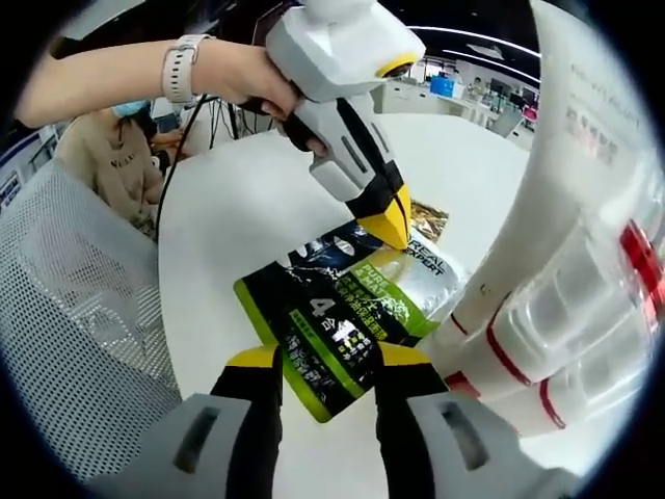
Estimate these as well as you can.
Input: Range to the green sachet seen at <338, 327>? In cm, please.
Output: 12.9cm.
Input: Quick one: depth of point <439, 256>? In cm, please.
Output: About 17.2cm from the camera.
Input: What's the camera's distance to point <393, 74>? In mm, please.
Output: I'd say 92mm.
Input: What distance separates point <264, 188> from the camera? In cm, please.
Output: I'd estimate 24.7cm.
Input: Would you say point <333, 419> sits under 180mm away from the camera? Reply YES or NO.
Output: YES
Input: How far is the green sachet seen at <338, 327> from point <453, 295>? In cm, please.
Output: Roughly 9.1cm.
